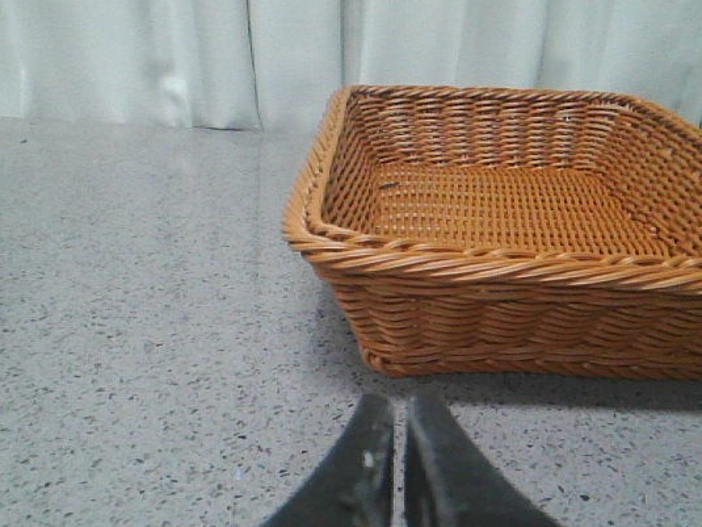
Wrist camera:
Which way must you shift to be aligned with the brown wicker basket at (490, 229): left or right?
Right, I think.
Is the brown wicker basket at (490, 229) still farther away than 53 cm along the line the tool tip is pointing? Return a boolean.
false
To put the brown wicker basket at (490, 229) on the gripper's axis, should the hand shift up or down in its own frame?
It's down.
